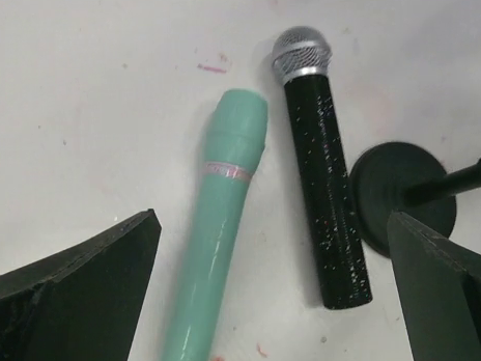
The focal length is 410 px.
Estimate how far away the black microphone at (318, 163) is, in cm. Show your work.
Actual span ≈ 22.3 cm
Edge pixels: (296, 27), (343, 308)
Span in the image = √((343 − 296)² + (308 − 27)²) = 285 px
Distance from the camera = focal length × actual span ÷ span in the image = 410 × 22.3 ÷ 285 = 32.1 cm
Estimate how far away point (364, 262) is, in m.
0.315
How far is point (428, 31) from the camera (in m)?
0.441
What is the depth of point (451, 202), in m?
0.380
